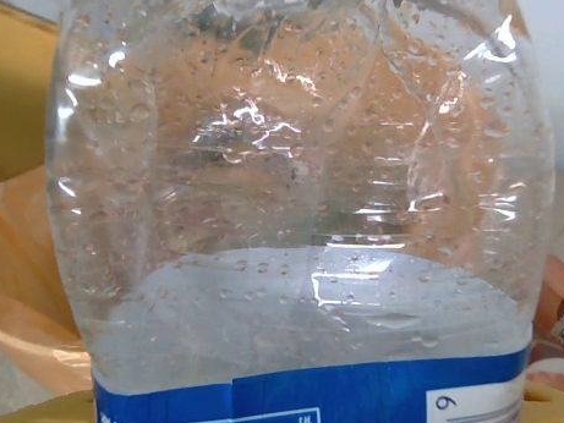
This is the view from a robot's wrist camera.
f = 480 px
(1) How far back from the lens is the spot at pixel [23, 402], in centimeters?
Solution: 53.1 cm
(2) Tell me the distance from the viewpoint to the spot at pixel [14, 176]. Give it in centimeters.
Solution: 14.0 cm
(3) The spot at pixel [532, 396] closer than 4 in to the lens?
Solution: yes
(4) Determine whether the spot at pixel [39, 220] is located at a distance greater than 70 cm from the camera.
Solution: no
